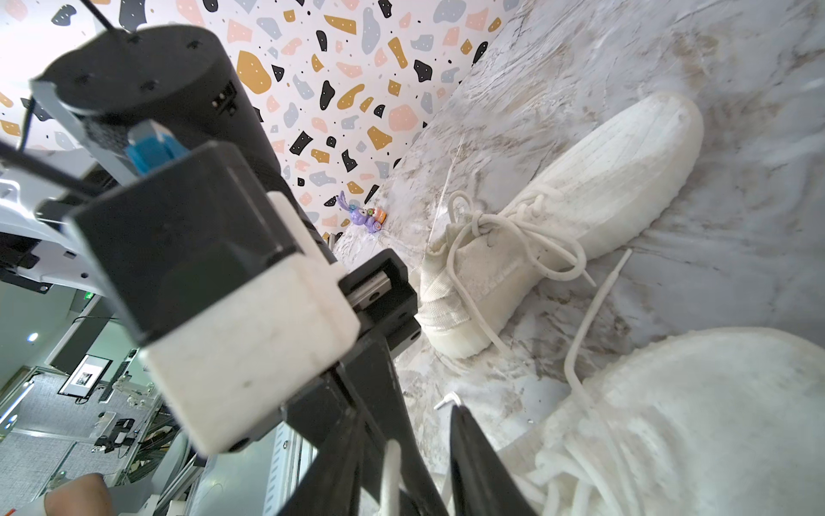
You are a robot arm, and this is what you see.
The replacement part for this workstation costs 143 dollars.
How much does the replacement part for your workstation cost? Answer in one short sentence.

The replacement part costs 143 dollars.

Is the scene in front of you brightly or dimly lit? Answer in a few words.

Brightly lit

What's the straight-line gap from fingertip to the small purple toy at x=361, y=216, in m?

0.437 m

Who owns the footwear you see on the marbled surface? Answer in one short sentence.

I can't tell from the photo who owns it.

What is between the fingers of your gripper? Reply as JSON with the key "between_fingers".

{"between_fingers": "white shoelace end"}

